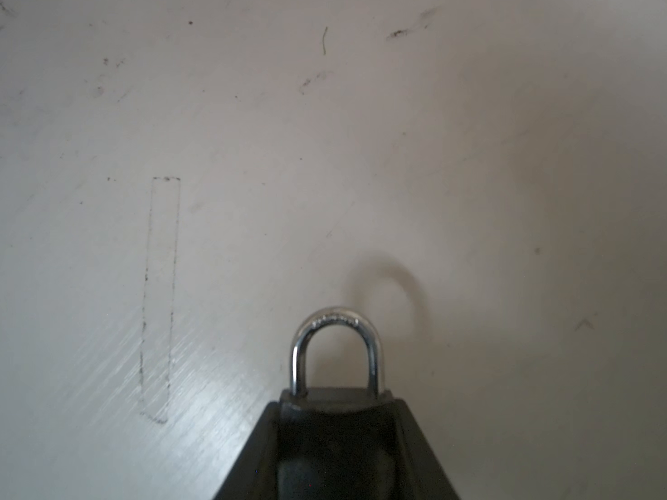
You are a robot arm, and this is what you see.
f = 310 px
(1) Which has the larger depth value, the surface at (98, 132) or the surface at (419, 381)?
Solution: I think the surface at (98, 132).
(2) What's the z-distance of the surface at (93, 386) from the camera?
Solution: Roughly 12.0 centimetres.
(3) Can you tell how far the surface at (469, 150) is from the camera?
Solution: Around 11.9 centimetres.
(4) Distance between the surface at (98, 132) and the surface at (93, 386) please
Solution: It's about 9.8 centimetres.
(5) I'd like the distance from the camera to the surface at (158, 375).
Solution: It's about 11.9 centimetres away.
